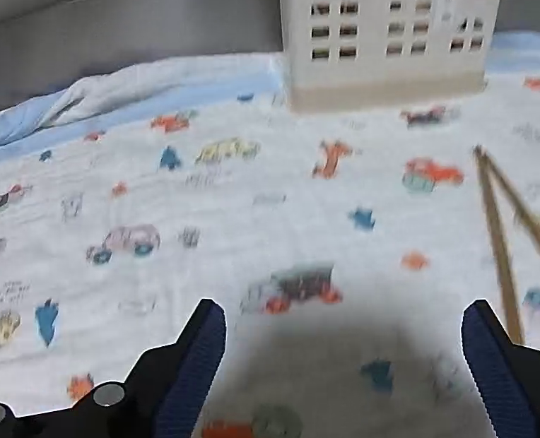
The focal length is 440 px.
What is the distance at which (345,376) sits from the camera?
0.197 m

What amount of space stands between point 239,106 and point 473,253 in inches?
9.51

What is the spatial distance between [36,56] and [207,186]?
0.252 metres

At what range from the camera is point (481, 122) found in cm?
33.3

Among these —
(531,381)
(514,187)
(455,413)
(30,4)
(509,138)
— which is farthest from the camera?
(30,4)

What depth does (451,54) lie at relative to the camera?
33.9 centimetres

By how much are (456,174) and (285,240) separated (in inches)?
5.27

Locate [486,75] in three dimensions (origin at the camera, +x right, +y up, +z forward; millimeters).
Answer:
(223, 150, 397)

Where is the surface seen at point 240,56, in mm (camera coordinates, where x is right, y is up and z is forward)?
(-33, 161, 415)

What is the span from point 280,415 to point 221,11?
35.8cm

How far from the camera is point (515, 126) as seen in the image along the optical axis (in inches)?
12.86

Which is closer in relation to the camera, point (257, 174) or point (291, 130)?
point (257, 174)

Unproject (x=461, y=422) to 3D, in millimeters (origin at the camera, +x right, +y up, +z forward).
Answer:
(84, -95, 170)

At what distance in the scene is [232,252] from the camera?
0.859ft

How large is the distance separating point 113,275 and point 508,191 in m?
0.269

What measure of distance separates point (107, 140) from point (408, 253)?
27.2 cm

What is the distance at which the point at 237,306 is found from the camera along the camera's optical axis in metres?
0.233

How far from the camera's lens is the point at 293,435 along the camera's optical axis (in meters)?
0.178

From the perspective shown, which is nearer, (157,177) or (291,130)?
(157,177)

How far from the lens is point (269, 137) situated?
34.4cm

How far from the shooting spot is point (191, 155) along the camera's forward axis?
1.105 feet

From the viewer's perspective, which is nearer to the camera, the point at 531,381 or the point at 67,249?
the point at 531,381

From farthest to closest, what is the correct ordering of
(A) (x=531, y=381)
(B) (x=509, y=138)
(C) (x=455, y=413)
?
1. (B) (x=509, y=138)
2. (C) (x=455, y=413)
3. (A) (x=531, y=381)
